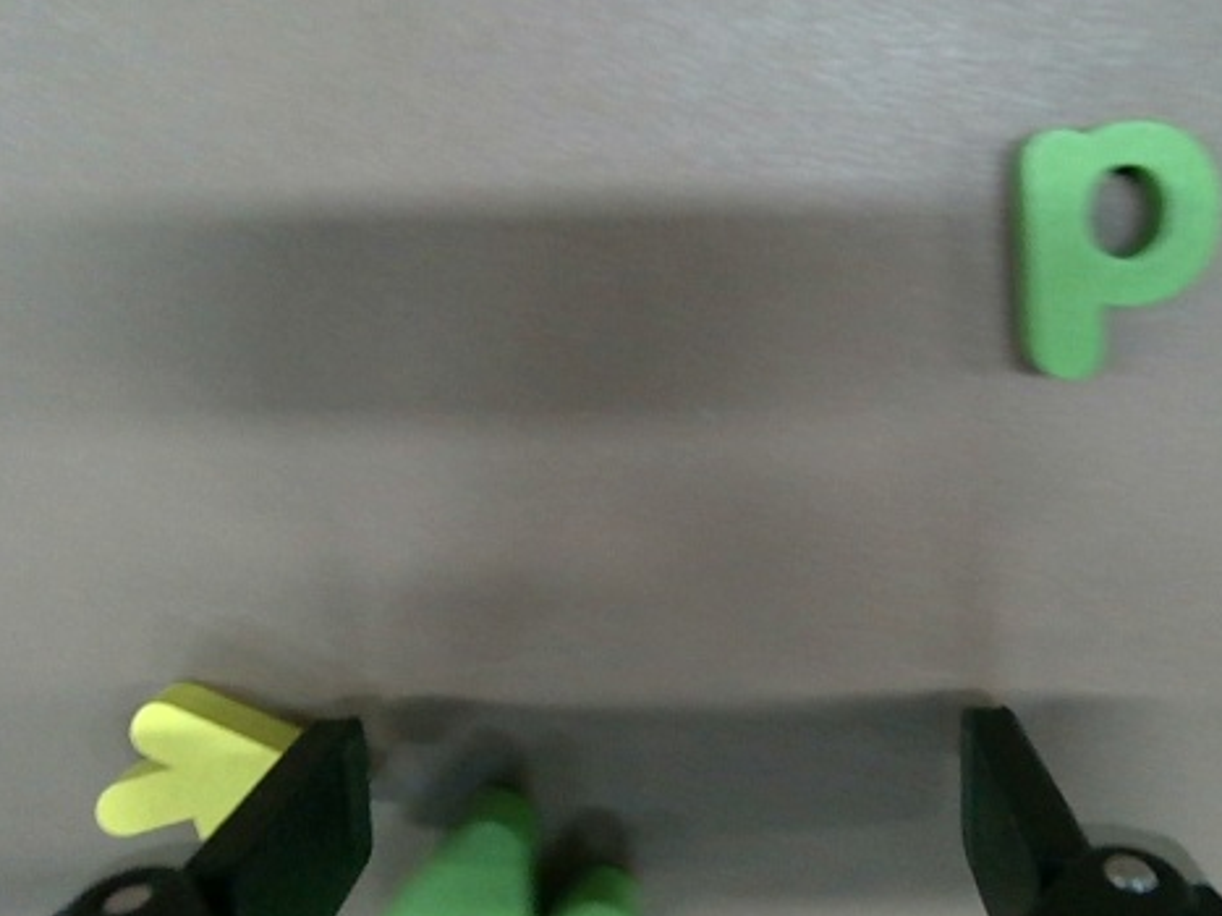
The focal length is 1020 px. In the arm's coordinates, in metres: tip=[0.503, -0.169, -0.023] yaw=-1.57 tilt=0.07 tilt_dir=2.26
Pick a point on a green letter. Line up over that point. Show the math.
Green letter: at (508, 898)
Where the gripper would land: (667, 726)
Gap right in the picture ≈ -0.021 m
Gap up in the picture ≈ -0.014 m
Picture right, in the arm's axes = (cos(yaw), sin(yaw)) = (cos(-1.57), sin(-1.57)) = (0.001, -1.000)
Picture up, in the arm's axes = (-sin(yaw), cos(yaw)) = (1.000, 0.001)
Move = gap right × picture right + gap up × picture up = -0.021 × (0.001, -1.000) + (-0.014) × (1.000, 0.001) = (-0.014, 0.021) m
Goal = tip + move = (0.503, -0.169) + (-0.014, 0.021) = (0.489, -0.148) m
Length of the move = √((-0.014)² + 0.021²) = 0.025 m
Already lined up (within 0.02 m)? 0.025 ≥ 0.02, so no
